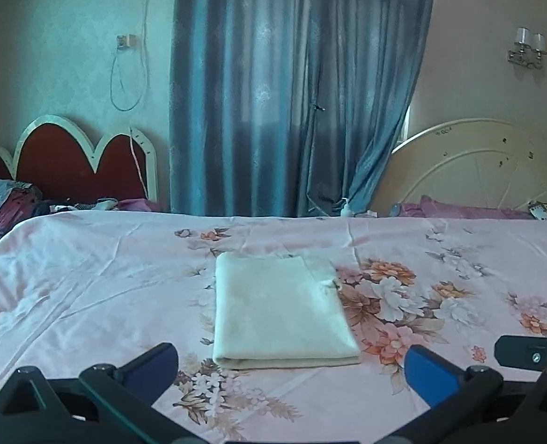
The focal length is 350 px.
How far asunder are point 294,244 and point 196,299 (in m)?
0.294

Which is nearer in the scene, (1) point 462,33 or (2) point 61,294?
(2) point 61,294

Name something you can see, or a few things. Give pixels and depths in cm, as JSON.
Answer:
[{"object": "cream-coloured small garment", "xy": [278, 309], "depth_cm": 46.3}, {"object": "pink floral bedsheet", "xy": [68, 284], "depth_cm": 56.6}, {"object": "red heart-shaped headboard", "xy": [82, 157], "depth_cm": 191.0}, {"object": "cream round headboard", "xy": [489, 167], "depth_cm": 198.3}]

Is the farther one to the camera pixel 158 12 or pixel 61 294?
pixel 158 12

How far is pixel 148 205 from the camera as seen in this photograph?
194.6 centimetres

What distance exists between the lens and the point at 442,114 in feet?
6.291

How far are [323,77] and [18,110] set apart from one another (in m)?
2.046

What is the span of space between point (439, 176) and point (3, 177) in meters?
2.925

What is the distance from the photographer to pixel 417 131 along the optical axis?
6.418 feet

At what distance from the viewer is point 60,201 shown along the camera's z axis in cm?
188.9

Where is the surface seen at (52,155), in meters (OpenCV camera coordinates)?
(-1.422, -0.471, 1.889)

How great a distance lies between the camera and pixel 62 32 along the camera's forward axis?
1.729 meters

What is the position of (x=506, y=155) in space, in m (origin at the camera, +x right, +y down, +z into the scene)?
(1.571, -0.508, 1.958)

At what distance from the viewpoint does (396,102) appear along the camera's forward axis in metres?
1.857

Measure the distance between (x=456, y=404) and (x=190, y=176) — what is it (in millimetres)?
1992

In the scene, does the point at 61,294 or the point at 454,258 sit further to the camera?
the point at 454,258

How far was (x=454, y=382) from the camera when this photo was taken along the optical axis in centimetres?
8.8

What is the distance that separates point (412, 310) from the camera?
52.3 cm
